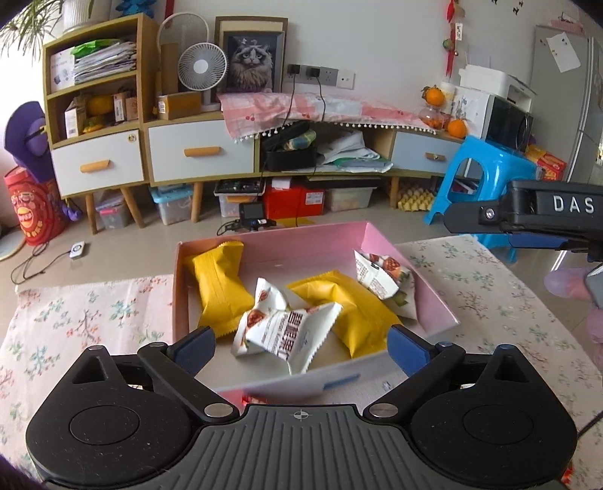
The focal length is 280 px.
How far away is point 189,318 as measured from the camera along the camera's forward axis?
269 millimetres

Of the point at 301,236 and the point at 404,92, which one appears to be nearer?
the point at 301,236

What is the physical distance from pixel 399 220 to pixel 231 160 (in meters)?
0.74

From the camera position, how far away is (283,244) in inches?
13.87

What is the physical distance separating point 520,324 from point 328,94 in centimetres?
116.8

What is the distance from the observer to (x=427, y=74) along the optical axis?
109.4 cm

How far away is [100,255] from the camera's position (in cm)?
82.1

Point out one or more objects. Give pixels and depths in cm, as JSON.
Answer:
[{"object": "floral tablecloth", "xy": [87, 320], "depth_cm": 24.8}, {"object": "pink open box", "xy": [430, 293], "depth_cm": 27.0}]

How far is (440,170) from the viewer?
115.5cm

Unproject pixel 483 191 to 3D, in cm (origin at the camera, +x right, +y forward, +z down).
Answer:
(67.2, 86.8, -25.4)

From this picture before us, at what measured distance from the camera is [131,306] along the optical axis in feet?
0.91

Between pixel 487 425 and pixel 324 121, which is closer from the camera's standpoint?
pixel 487 425

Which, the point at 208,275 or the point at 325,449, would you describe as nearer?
the point at 325,449

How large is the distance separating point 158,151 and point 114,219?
0.35 metres

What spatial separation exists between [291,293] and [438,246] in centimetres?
27.5

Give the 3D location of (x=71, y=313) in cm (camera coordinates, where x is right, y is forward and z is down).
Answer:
(-27.9, 25.1, 6.4)

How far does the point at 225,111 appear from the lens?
2.638ft

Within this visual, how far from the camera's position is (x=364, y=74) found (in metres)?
1.07
